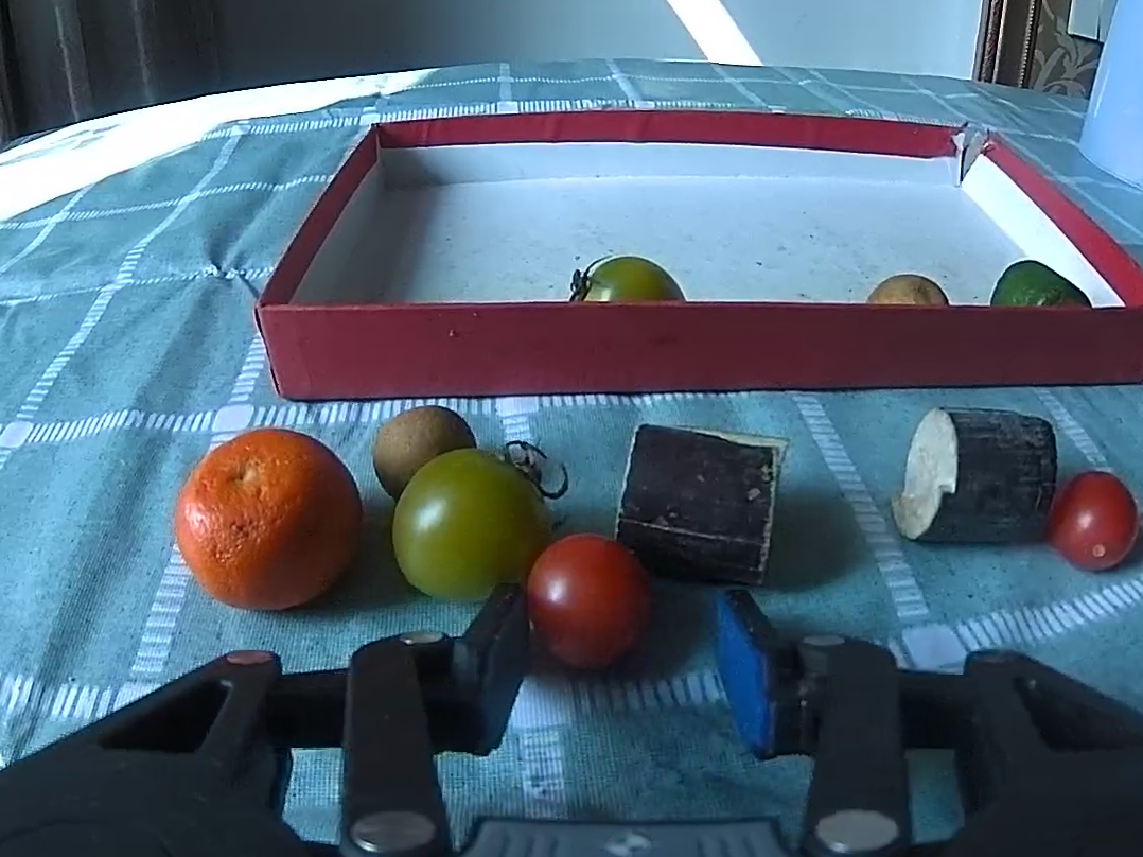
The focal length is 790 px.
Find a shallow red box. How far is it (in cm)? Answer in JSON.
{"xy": [427, 269], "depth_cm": 29.8}
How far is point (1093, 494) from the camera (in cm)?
17.7
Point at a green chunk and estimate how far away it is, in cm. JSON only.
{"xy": [1029, 284], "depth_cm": 25.6}
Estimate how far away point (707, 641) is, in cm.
16.7
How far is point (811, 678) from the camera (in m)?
0.095
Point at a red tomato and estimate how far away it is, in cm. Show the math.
Location: (586, 591)
Edge pixels: (588, 535), (588, 667)
Size in pixels = 667 - 535 = 132 px
Real size ≈ 2.6 cm
Depth = focal length * real size / size in pixels = 790 * 2.6 / 132 = 15.6 cm
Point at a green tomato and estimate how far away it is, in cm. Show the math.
Location: (469, 528)
Edge pixels: (424, 593), (509, 465)
Size in pixels = sqrt((509 - 424)^2 + (593 - 465)^2) = 154 px
Real size ≈ 3.3 cm
Depth = focal length * real size / size in pixels = 790 * 3.3 / 154 = 16.9 cm
